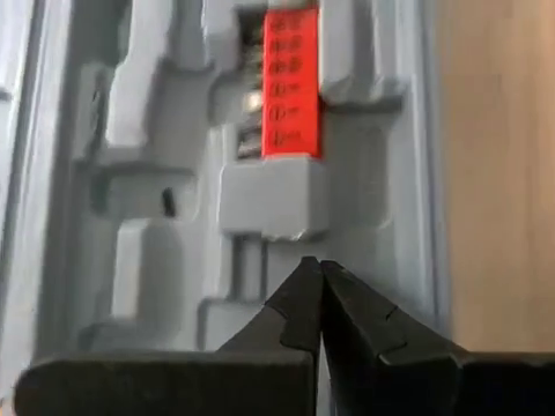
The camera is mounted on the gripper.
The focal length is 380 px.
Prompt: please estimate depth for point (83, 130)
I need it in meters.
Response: Depth: 0.128 m.

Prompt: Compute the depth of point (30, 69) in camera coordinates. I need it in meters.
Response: That's 0.127 m.

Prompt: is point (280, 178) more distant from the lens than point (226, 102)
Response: No.

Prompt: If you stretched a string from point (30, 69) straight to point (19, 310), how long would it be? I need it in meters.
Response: Best guess: 0.079 m.

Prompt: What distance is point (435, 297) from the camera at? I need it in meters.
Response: Maybe 0.101 m.

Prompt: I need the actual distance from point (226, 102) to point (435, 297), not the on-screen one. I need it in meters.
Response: I'd say 0.092 m.

